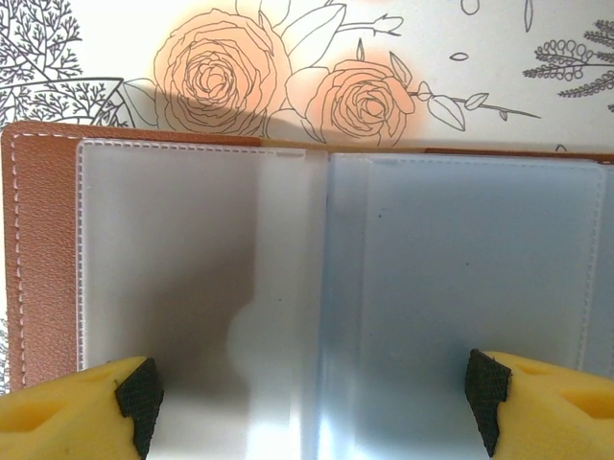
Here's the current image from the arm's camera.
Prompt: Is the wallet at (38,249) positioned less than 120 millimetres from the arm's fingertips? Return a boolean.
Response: true

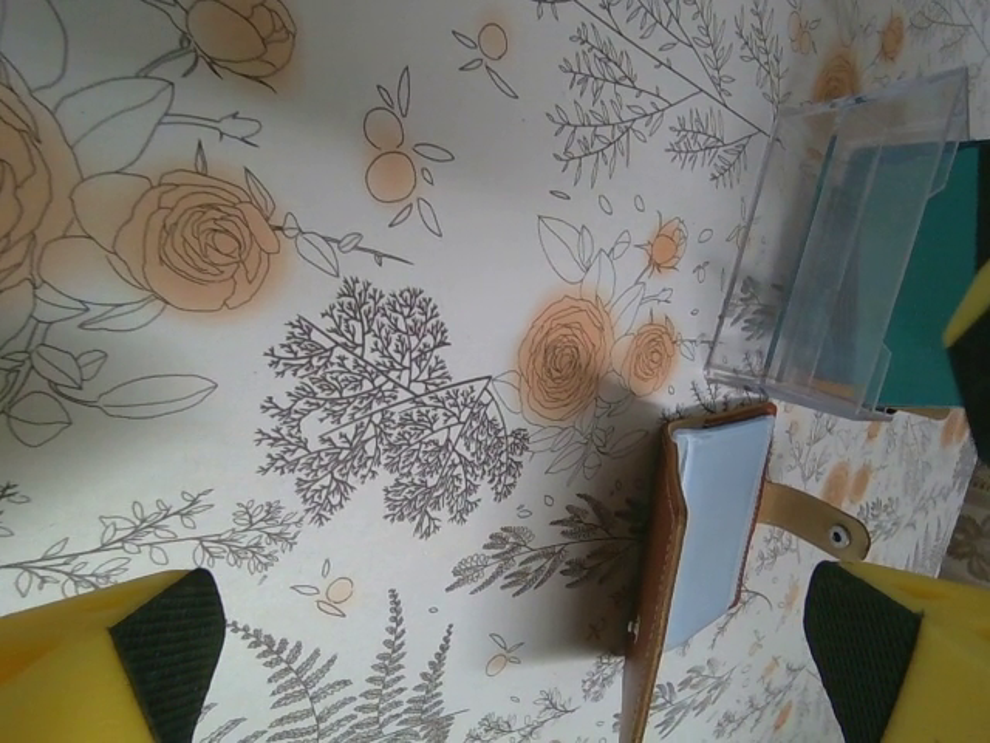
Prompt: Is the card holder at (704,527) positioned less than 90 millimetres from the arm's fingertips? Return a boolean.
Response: false

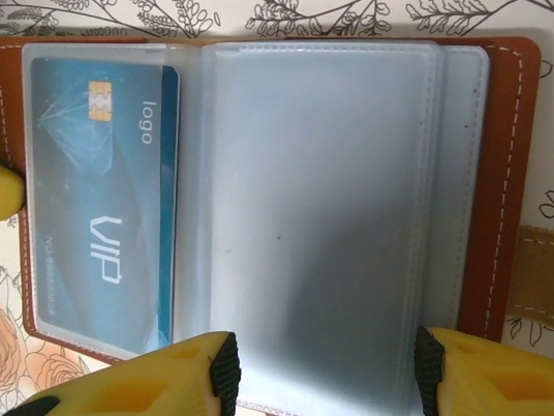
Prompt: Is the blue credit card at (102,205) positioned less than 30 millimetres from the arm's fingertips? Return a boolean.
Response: false

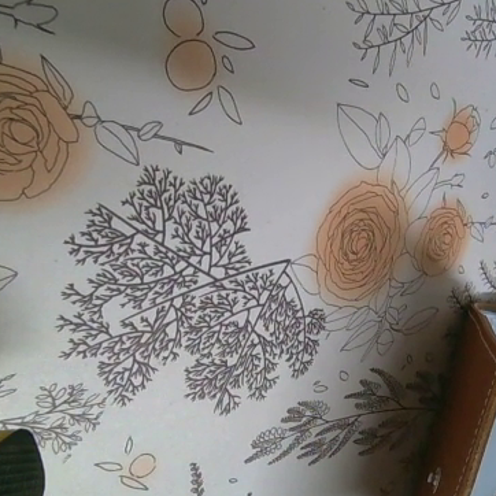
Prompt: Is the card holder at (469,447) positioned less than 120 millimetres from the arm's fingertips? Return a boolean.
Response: true

